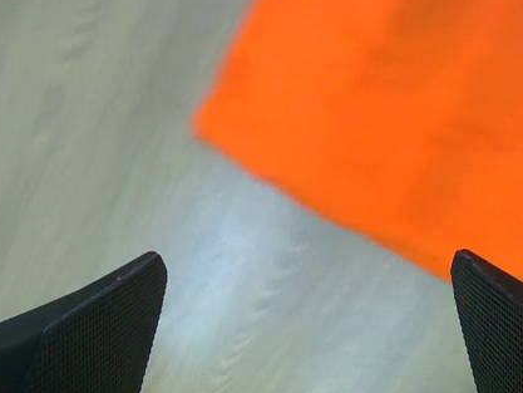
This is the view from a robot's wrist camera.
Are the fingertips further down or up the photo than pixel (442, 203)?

The fingertips are further down in the photo.

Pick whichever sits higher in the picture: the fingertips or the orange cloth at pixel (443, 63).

In the picture, the orange cloth at pixel (443, 63) appears higher than the fingertips.

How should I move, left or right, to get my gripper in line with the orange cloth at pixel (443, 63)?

Right, that's it.

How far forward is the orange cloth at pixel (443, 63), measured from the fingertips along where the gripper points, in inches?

Something like 6.0 in.

